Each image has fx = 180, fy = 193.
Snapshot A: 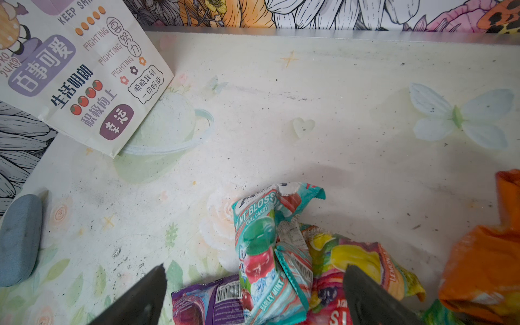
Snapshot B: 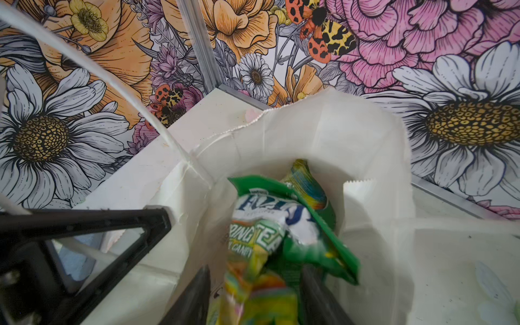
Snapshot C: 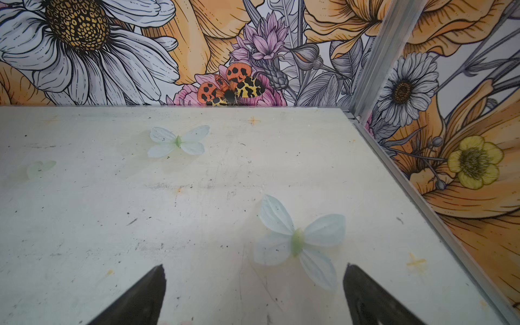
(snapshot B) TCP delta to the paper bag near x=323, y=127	63 millimeters right, 48 millimeters up, 99 millimeters forward.
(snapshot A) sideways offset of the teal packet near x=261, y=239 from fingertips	8 millimeters right.
